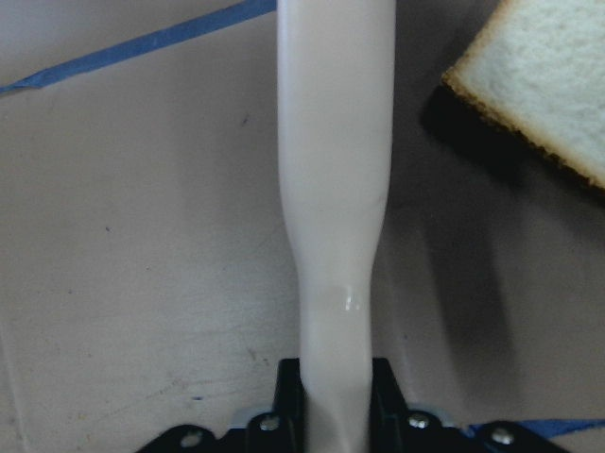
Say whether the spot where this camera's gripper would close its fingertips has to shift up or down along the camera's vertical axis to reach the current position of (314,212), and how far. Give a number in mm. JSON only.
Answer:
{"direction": "up", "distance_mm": 62}

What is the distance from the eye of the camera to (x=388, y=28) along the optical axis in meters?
0.14

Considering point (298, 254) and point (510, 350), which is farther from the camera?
point (510, 350)

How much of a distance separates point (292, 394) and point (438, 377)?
118 millimetres

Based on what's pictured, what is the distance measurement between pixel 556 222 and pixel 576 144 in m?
0.04

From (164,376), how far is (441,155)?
20.0 centimetres

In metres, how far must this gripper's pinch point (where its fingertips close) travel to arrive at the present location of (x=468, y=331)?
0.09

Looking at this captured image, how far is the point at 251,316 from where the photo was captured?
0.24 metres

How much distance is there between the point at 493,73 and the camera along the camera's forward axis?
19.5cm

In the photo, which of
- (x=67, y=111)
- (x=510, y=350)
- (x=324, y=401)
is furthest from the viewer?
(x=67, y=111)

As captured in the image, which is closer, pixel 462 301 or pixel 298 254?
pixel 298 254

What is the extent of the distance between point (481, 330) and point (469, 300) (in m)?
0.02

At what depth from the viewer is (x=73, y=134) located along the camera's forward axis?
26.5 centimetres

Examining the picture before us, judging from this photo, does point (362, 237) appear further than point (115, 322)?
No

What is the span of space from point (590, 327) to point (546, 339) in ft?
0.06

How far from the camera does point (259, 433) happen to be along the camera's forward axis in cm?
10.9

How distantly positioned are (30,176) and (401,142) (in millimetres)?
227

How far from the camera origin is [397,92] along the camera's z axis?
21.9 centimetres

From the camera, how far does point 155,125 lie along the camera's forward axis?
25.2 cm

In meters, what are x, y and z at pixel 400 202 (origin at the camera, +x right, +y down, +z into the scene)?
(0.048, -0.013, 0.221)

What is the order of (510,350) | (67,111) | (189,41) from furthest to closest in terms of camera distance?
(67,111), (189,41), (510,350)

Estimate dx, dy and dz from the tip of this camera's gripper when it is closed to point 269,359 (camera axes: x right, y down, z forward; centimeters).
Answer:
(-3.2, 1.5, 8.3)

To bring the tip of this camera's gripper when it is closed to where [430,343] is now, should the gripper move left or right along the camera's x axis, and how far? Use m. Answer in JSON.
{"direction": "right", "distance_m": 0.051}

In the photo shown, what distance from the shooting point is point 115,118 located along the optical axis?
25.8 cm

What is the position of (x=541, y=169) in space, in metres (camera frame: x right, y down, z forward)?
(0.111, -0.028, 0.205)

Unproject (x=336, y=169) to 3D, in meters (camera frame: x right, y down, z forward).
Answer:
(0.010, -0.019, 0.138)

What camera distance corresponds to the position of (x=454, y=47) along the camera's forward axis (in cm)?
21.2
